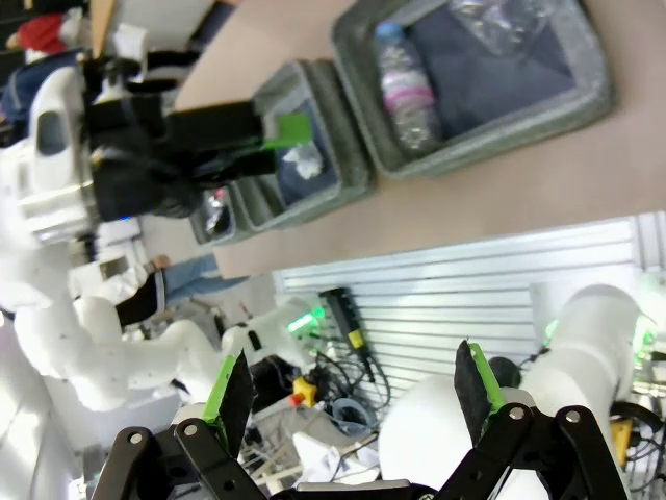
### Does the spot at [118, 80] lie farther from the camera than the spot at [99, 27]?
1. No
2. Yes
1

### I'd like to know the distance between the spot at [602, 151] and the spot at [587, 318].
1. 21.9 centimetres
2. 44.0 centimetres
1

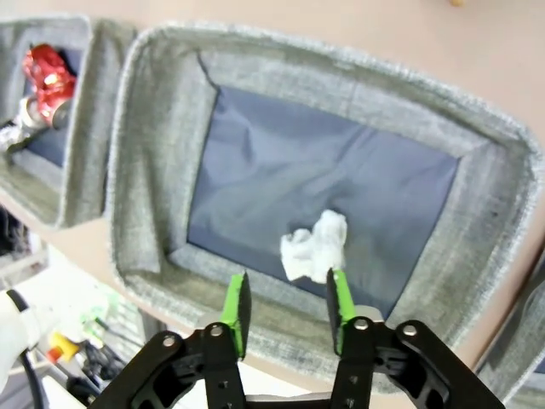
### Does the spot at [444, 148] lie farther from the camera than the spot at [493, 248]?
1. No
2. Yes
2

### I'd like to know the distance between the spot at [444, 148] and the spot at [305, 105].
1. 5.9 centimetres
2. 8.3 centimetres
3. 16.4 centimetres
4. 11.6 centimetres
4

